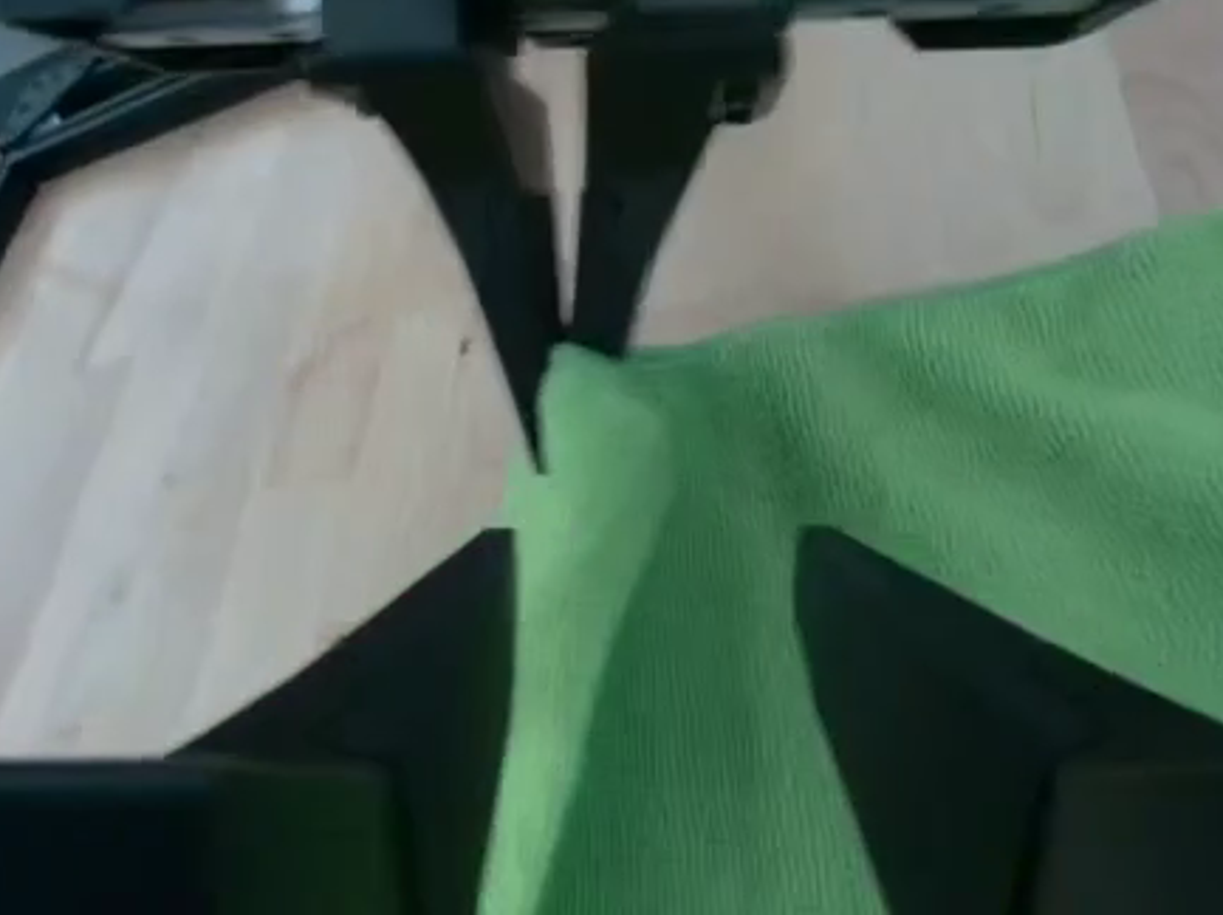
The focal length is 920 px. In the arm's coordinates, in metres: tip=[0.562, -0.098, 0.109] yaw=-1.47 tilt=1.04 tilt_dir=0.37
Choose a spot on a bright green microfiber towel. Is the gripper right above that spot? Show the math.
Bright green microfiber towel: pixel (995, 521)
Going straight down, the gripper lands at: (842, 780)
Gap right in the picture ≈ 0.042 m
Gap up in the picture ≈ 0.048 m
Picture right, in the arm's axes = (cos(yaw), sin(yaw)) = (cos(-1.47), sin(-1.47)) = (0.101, -0.995)
Picture up, in the arm's axes = (-sin(yaw), cos(yaw)) = (0.995, 0.101)
Move = gap right · picture right + gap up · picture up = 0.042 · (0.101, -0.995) + 0.048 · (0.995, 0.101) = (0.052, -0.037) m
Goal = tip + move = (0.562, -0.098) + (0.052, -0.037) = (0.614, -0.135) m
Distance to move = √(0.052² + (-0.037)²) = 0.064 m
Lined up (within 0.02 m)? 0.064 ≥ 0.02, so no
